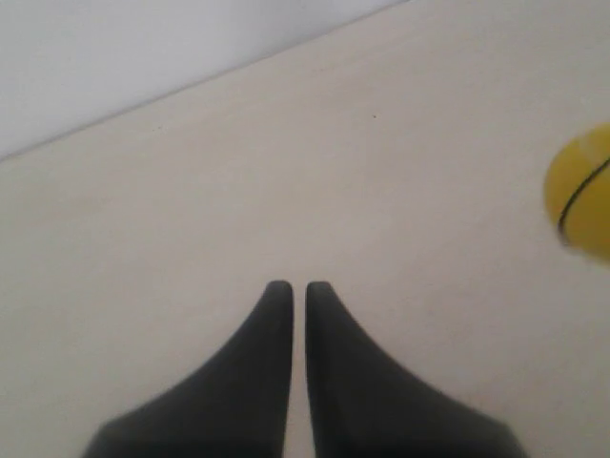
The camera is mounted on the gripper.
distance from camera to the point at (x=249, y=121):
45.4 cm
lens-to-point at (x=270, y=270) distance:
34.6 cm
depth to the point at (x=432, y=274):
32.7 cm
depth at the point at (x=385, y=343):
30.1 cm
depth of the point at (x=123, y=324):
33.5 cm
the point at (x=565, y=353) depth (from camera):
28.3 cm
